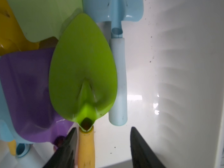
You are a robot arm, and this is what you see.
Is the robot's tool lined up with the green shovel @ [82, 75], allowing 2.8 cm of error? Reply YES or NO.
NO
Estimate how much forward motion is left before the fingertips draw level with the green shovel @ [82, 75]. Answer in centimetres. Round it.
2 cm
